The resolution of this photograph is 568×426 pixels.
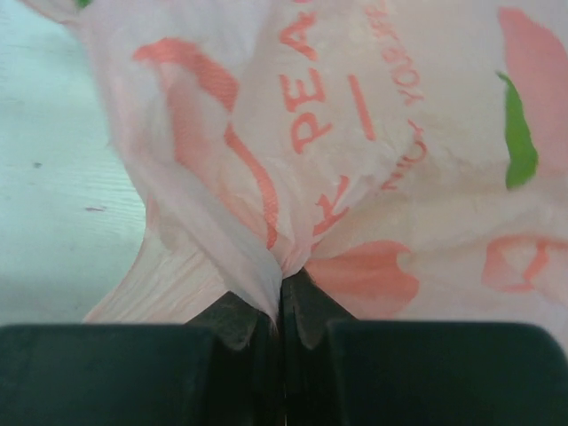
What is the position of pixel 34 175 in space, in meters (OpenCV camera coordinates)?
(-0.188, -0.028, 0.288)

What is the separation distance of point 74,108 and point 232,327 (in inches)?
11.30

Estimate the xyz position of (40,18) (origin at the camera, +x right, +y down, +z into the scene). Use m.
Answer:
(-0.196, -0.157, 0.306)

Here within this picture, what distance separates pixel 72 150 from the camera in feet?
0.957

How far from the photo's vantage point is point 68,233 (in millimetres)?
283

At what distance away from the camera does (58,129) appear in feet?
0.964

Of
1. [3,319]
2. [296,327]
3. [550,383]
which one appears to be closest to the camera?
[550,383]

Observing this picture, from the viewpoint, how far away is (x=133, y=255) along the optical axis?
0.282 meters

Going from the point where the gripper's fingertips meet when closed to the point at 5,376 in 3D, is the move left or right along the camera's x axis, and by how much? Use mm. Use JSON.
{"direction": "left", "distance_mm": 19}

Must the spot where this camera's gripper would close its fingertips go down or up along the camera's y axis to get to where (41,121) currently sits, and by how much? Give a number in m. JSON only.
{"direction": "up", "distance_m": 0.089}

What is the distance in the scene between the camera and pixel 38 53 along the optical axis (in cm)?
30.2

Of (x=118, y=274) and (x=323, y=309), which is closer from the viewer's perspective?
(x=323, y=309)

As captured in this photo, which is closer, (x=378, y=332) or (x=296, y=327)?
(x=378, y=332)

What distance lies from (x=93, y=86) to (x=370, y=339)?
329 mm

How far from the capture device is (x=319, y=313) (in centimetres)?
8.6

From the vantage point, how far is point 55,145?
29.2cm

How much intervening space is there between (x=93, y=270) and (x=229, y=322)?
0.782 ft

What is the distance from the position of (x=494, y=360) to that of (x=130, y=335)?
0.030m

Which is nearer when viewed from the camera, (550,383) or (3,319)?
(550,383)

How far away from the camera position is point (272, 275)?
115mm

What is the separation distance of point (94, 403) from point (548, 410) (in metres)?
0.034

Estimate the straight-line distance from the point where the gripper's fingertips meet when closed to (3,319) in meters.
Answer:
0.239

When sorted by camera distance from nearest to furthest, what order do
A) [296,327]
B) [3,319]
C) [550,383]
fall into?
[550,383], [296,327], [3,319]

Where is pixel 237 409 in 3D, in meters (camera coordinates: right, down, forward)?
(-0.007, 0.028, 0.055)

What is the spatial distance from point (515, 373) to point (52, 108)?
344 millimetres

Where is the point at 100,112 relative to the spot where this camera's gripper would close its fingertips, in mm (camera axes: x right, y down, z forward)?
(-139, -96, 148)

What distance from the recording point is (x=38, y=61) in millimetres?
301
